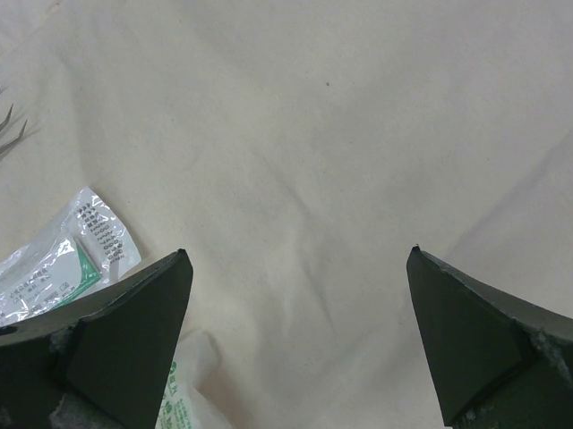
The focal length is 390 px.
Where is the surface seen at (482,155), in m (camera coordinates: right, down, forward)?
(0.133, -0.040, 0.257)

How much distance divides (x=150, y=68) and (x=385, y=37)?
0.523 feet

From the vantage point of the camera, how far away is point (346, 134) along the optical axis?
0.26 m

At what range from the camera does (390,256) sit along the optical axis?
252 mm

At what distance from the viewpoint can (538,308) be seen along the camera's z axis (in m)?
0.09

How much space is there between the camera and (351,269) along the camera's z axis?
251 millimetres

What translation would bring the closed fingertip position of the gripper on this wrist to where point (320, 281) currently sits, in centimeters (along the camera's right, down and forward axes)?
(1.8, 2.6, 10.1)

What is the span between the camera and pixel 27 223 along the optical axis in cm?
25.2

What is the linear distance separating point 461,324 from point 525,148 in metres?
0.21

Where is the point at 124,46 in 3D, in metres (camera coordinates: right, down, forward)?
(-0.107, -0.112, 0.260)

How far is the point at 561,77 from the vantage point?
0.857 ft

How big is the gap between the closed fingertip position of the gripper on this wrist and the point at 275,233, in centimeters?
10.4

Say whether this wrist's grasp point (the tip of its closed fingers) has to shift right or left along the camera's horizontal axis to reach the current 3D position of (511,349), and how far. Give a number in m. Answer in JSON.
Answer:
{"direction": "right", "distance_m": 0.040}

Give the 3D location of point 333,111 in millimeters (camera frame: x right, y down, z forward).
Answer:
(32, -69, 258)

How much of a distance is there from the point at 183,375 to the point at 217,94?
177 millimetres

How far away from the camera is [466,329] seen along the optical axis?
0.316ft

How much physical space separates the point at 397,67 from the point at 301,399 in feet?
0.75

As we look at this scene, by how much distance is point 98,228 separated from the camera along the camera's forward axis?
24.9cm

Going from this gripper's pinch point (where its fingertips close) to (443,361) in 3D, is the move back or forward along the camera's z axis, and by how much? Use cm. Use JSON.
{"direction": "back", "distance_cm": 3.8}

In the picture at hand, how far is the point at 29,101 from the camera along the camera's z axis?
0.26 metres

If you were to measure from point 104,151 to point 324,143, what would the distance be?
143 mm

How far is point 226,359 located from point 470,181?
199mm
